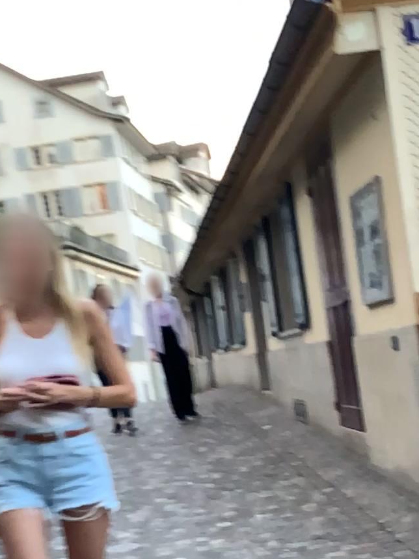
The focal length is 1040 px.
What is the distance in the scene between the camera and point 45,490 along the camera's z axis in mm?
3127

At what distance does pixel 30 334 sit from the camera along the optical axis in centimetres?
320

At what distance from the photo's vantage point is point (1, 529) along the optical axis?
312 centimetres

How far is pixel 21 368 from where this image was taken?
125 inches
